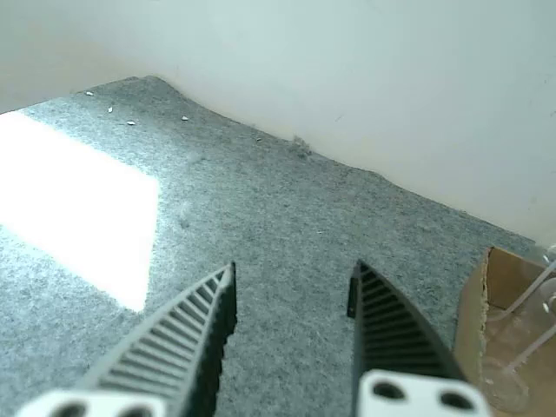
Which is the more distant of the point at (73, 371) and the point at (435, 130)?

The point at (435, 130).

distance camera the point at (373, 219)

0.417 m.

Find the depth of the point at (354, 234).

0.388 m.

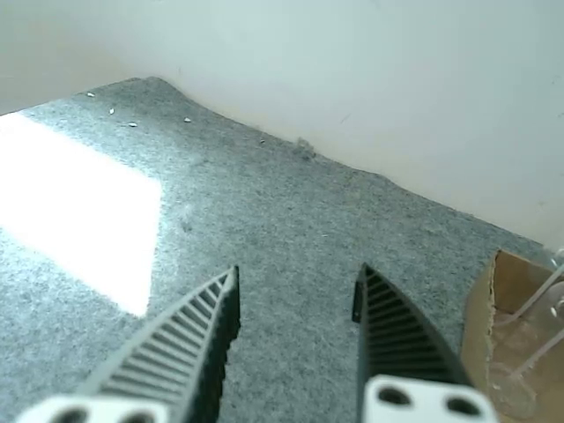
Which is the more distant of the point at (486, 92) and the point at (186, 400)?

The point at (486, 92).

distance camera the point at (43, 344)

0.246 m.

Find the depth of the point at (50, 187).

0.367 m.

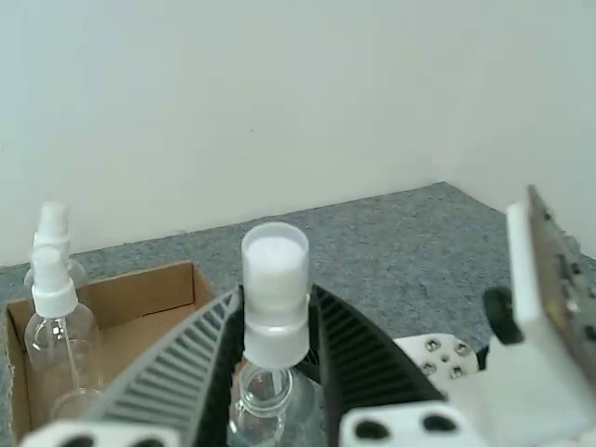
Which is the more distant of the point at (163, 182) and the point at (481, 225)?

The point at (481, 225).

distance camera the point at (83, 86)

0.435 m.

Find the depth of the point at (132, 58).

0.448 m.

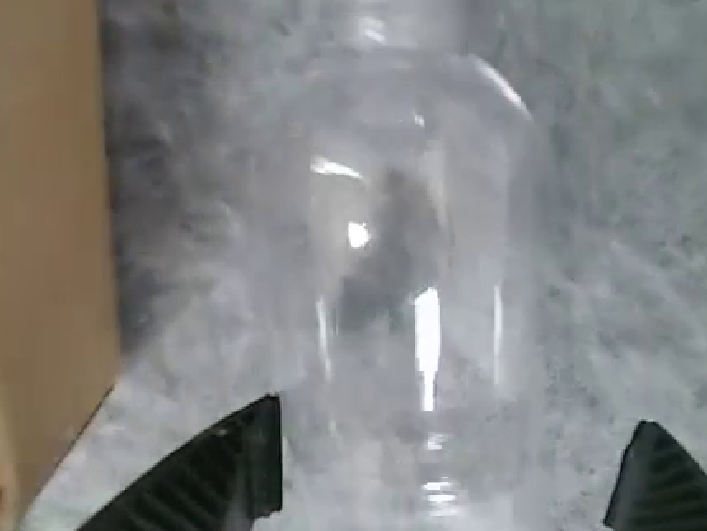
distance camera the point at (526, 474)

0.154 m.

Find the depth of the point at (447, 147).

0.143 m.

